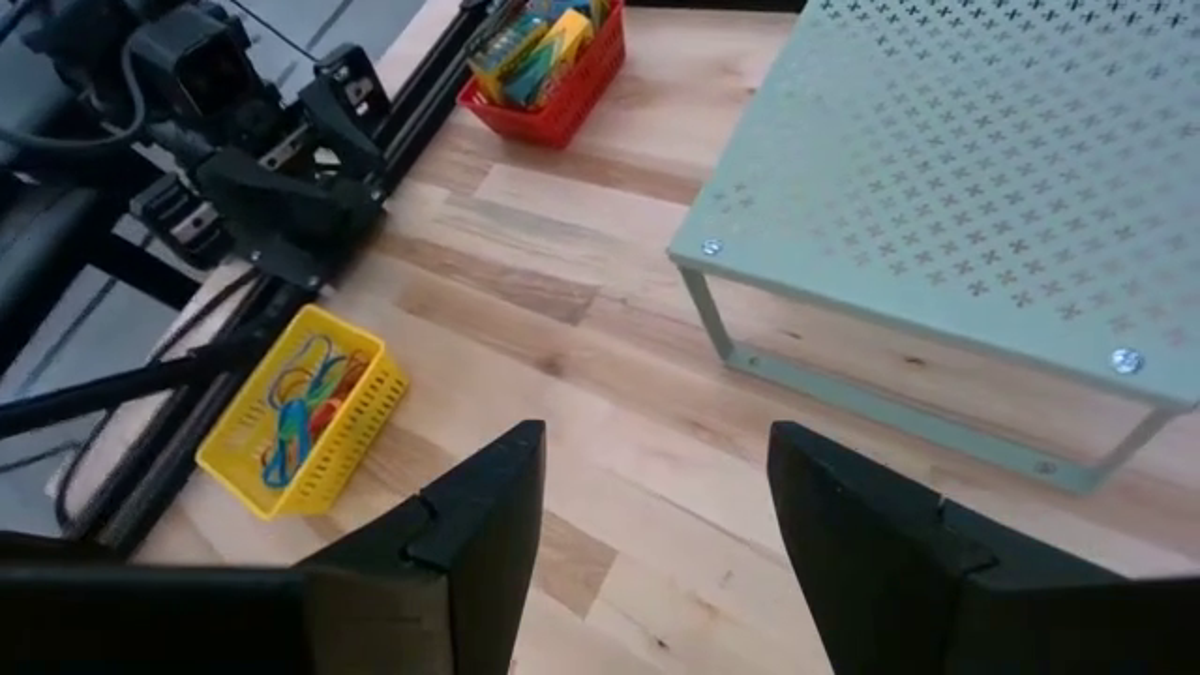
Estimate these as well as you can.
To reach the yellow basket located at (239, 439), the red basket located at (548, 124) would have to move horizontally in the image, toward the left.
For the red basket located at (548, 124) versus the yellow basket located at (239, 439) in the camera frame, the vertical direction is up.
